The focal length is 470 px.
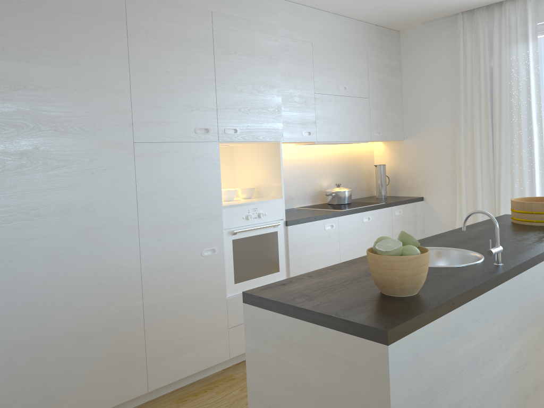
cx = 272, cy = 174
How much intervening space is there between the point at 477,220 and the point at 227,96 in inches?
106

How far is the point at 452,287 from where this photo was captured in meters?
1.60

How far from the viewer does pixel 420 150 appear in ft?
16.0

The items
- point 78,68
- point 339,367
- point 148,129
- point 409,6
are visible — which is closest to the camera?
point 339,367

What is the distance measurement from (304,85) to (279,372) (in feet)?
9.17

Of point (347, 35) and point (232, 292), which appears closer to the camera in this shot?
point (232, 292)

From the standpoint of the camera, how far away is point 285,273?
3526 mm

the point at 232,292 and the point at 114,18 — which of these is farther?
the point at 232,292

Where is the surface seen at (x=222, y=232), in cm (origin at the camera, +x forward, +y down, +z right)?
(311, 38, -33)

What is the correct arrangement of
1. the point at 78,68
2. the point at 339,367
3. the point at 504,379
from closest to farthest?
the point at 339,367 → the point at 504,379 → the point at 78,68

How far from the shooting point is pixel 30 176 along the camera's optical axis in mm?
2310

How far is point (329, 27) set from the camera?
4.19 m

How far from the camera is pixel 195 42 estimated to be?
9.77 ft

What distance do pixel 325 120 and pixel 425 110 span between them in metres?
1.30

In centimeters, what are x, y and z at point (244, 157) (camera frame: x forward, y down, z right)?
(382, -14, -23)

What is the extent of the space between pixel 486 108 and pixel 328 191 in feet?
5.36

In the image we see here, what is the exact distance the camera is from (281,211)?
11.5 ft

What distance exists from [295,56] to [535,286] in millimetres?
2558

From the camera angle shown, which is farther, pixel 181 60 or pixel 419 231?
pixel 419 231

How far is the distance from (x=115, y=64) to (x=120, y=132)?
37 centimetres

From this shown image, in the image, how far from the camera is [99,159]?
8.36ft

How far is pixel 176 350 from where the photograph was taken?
2.86m

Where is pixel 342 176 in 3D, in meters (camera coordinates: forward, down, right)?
(4.91, 0.02, 0.74)
